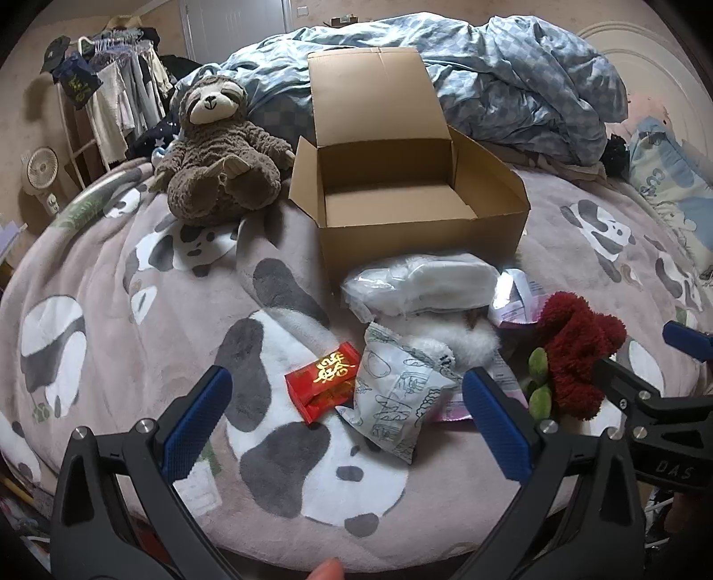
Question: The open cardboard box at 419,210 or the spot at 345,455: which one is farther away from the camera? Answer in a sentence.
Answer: The open cardboard box at 419,210 lies farther out.

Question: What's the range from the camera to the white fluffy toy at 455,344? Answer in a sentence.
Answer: It's about 0.220 meters away.

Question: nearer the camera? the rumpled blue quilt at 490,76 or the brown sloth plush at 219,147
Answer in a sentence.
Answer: That's the brown sloth plush.

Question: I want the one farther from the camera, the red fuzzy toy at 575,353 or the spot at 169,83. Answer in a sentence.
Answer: The spot at 169,83 lies farther out.

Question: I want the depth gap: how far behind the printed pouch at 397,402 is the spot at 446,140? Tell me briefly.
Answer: About 0.219 meters.

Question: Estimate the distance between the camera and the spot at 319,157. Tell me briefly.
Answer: Maybe 0.405 meters.

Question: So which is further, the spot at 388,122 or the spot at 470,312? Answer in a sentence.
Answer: It would be the spot at 388,122.

